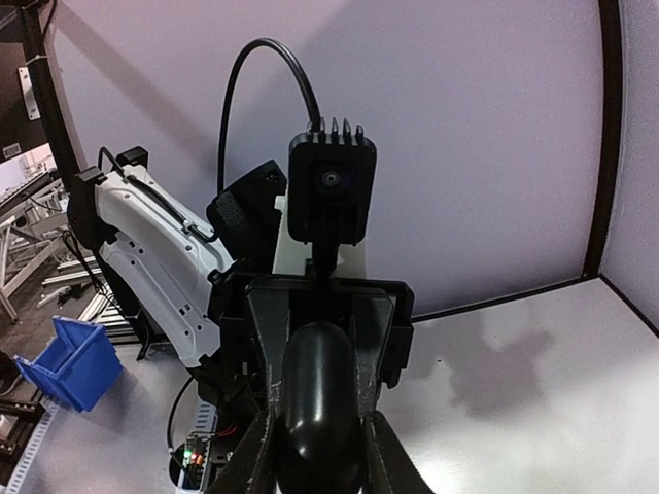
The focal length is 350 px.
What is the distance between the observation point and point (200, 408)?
52.8 centimetres

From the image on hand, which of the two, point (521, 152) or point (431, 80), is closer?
point (431, 80)

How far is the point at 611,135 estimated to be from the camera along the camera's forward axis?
0.503 metres

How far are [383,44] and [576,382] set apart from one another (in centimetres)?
59.6

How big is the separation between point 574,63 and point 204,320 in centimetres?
73.2

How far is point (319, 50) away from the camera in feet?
1.520

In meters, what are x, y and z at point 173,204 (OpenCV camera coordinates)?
(-0.156, -0.046, 0.350)

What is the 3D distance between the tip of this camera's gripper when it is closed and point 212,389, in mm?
371

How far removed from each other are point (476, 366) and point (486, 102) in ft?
1.416

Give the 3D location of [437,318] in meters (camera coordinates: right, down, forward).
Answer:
(0.220, 0.134, 0.633)

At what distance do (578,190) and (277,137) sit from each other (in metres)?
0.593

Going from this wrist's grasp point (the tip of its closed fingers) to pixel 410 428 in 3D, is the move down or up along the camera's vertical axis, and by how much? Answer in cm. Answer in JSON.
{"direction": "down", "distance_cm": 20.4}

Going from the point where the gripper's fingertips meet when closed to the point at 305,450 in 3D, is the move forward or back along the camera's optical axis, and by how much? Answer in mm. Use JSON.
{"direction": "back", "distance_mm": 20}

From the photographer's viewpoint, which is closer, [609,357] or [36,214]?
[609,357]

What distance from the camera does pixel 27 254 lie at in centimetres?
312.4

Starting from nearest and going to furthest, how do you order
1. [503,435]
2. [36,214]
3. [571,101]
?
[503,435] < [571,101] < [36,214]

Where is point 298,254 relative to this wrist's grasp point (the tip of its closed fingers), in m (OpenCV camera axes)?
(-0.012, -0.048, 0.094)

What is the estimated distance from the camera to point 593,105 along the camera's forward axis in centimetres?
49.2

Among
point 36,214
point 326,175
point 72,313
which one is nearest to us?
point 326,175

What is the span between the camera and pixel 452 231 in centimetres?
61.1

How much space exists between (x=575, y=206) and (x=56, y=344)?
119.2cm

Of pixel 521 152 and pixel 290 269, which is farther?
pixel 521 152

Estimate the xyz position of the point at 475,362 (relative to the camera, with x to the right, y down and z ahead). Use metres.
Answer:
(0.253, 0.188, 0.518)

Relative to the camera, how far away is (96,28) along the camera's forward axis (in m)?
0.416

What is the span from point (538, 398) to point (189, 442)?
53.3cm

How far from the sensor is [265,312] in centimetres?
15.2

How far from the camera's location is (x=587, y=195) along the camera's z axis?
1.900 ft
